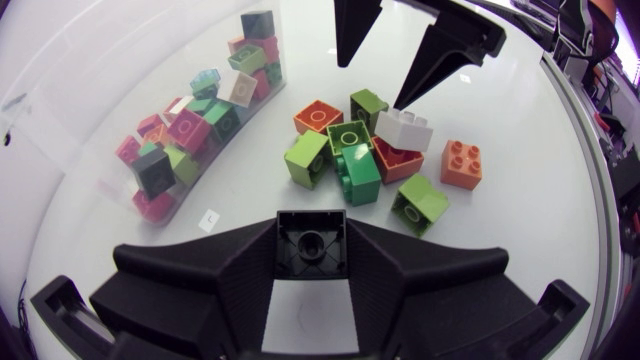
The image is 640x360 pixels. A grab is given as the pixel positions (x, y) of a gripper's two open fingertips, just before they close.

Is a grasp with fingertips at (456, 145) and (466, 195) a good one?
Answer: Yes

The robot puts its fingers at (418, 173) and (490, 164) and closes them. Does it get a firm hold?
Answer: No

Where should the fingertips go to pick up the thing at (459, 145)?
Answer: [[451, 206], [463, 138]]

